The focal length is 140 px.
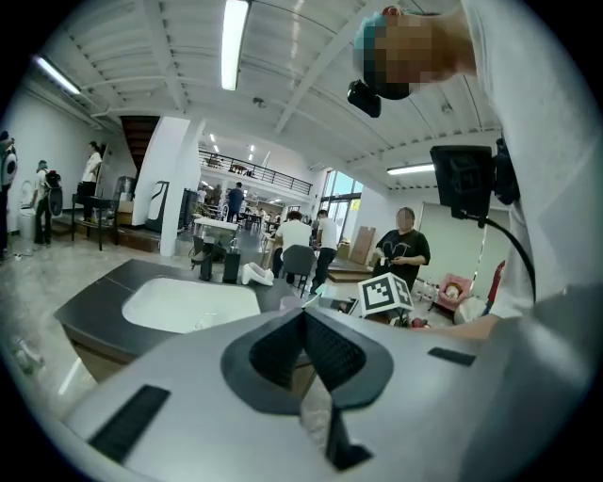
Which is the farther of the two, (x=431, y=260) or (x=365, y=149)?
(x=431, y=260)

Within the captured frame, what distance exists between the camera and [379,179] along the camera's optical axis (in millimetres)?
3491

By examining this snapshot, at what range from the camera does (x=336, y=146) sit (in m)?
2.561

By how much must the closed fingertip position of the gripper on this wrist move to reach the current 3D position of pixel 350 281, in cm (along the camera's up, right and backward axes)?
(-91.9, 112.3, -303.5)

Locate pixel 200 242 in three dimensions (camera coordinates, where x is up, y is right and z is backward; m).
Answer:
(-0.025, -1.196, -1.477)

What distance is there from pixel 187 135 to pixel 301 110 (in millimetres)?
1976

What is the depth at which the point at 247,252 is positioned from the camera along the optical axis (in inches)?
106.04

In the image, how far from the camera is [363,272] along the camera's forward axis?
3.565 meters

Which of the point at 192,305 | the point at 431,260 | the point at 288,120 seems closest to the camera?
the point at 192,305

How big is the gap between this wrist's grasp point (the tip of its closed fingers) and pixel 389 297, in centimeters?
18.1

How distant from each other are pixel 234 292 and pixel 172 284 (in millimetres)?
243

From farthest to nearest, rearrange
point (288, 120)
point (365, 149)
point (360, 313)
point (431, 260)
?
1. point (431, 260)
2. point (365, 149)
3. point (288, 120)
4. point (360, 313)

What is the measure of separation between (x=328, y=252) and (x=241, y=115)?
2.902 m

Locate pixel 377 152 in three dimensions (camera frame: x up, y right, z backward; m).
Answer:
(1.720, 1.489, -2.343)

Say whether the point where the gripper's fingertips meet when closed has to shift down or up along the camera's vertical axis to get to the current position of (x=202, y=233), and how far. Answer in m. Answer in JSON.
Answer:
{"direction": "up", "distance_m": 0.161}

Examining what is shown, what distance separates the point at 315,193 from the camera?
5.169 m

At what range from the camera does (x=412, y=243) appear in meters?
1.238

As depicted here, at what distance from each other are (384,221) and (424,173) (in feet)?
5.968

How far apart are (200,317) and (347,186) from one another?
533.3 cm

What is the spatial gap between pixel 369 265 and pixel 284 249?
333.2 cm

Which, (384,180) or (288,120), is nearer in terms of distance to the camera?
(288,120)

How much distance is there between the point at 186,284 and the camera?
449 millimetres

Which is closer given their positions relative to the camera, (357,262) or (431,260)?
(431,260)

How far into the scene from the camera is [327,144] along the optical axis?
8.455 ft

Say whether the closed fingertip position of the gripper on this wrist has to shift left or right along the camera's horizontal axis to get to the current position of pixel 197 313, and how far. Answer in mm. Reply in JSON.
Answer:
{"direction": "left", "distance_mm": 327}

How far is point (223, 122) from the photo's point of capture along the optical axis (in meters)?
1.934

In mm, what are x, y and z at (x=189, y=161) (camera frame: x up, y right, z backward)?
(1413, -1990, -1960)
